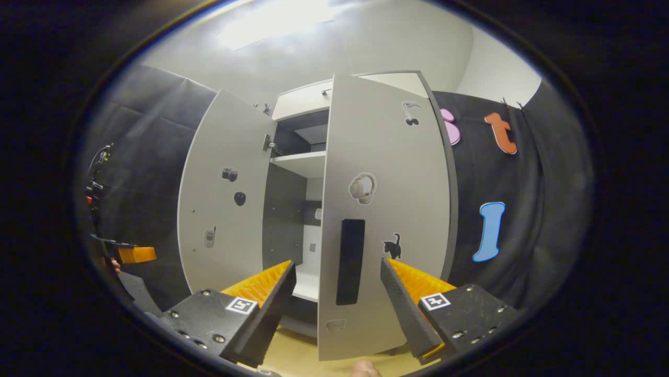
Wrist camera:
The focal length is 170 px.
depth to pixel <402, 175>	11.0 in.
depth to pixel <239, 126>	13.8 in.
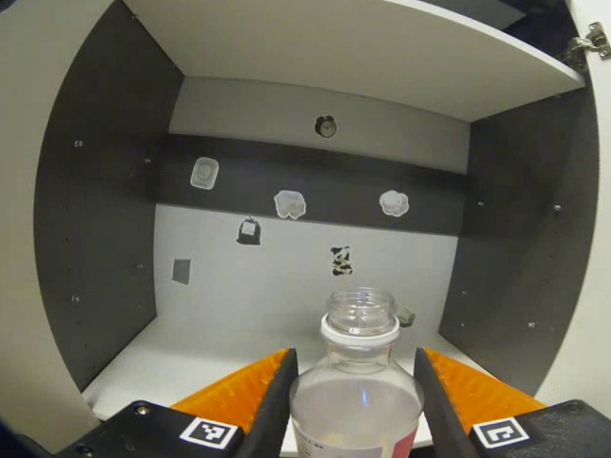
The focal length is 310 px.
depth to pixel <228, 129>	15.7 in.
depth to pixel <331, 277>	16.7 in.
